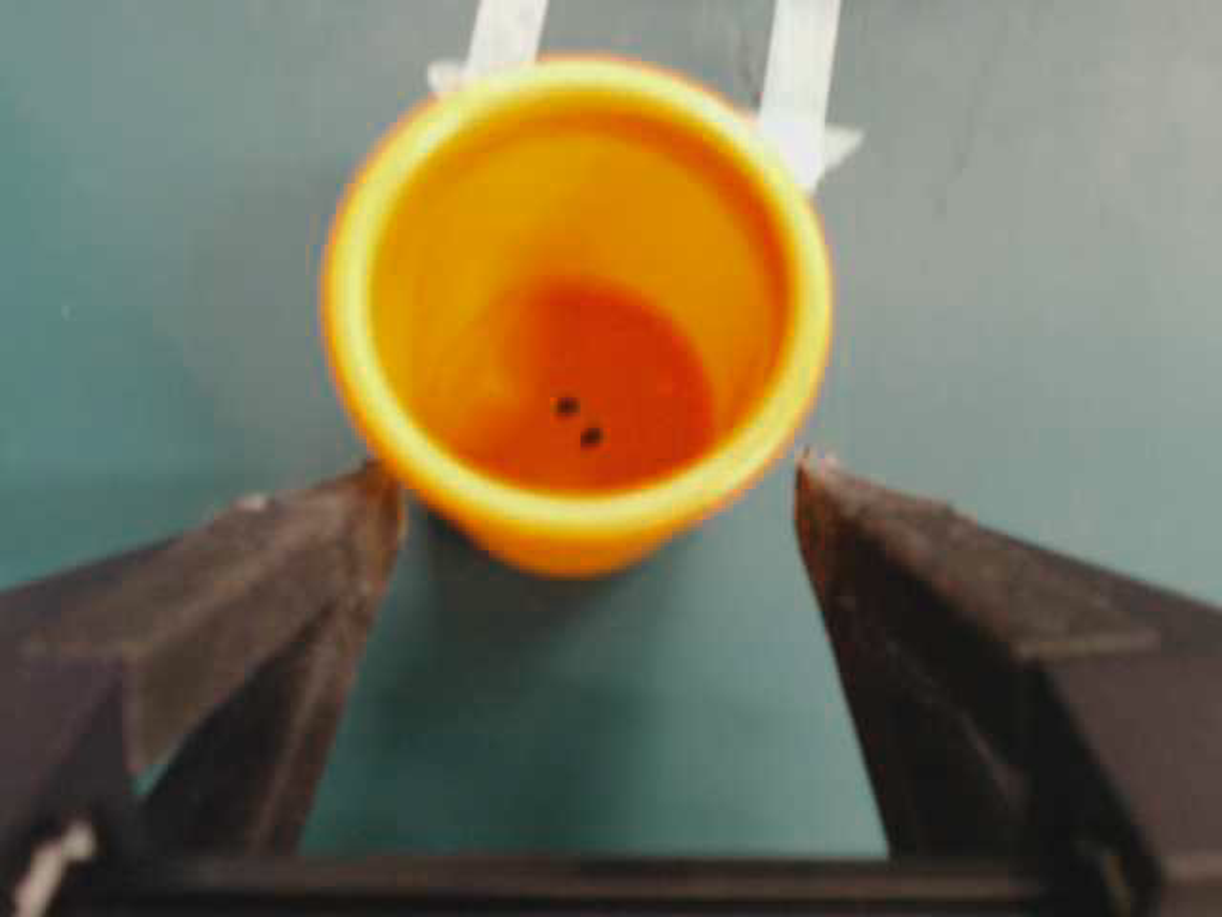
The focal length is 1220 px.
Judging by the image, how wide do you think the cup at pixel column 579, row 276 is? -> 2.4in
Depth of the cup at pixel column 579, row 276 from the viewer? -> 7.5in
